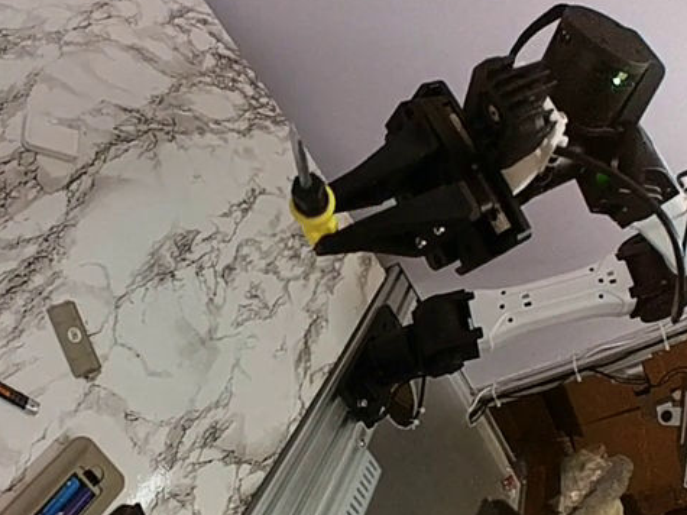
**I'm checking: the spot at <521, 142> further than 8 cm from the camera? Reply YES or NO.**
YES

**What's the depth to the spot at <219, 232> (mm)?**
Depth: 494 mm.

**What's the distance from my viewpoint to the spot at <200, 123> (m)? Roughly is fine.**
0.54 m, roughly.

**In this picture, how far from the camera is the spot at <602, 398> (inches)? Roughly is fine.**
80 in.

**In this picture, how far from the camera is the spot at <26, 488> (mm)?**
I'd say 232 mm.

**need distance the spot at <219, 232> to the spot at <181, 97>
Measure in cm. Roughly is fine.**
About 18 cm.

